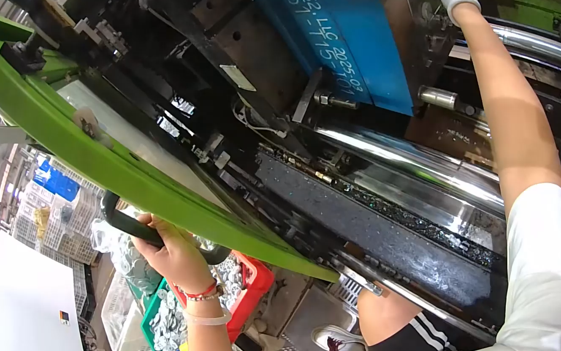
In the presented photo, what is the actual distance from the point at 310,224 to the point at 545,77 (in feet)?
2.36

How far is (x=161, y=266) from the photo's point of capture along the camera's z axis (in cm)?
26.9

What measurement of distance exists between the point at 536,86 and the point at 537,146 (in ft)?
1.69

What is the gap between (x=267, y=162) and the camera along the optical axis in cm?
79.5

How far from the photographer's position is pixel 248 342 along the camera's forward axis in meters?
0.94

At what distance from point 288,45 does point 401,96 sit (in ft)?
0.70

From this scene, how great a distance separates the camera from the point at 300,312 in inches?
42.89

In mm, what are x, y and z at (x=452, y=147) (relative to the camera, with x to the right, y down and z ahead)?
(554, -89, 706)

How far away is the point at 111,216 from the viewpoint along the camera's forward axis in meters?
0.23

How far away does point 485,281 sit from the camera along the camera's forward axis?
0.34 meters

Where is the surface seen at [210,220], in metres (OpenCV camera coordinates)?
(-0.072, 0.046, 0.260)

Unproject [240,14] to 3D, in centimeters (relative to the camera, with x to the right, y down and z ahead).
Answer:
(-7.0, -24.8, 34.7)

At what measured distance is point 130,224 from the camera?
24.8 centimetres

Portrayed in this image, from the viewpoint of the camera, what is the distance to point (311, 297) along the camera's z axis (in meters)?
1.09

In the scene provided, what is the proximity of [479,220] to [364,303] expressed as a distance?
0.28m

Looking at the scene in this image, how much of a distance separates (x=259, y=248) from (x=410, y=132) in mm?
704

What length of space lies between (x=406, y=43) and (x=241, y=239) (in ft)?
1.11

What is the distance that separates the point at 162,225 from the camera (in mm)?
278
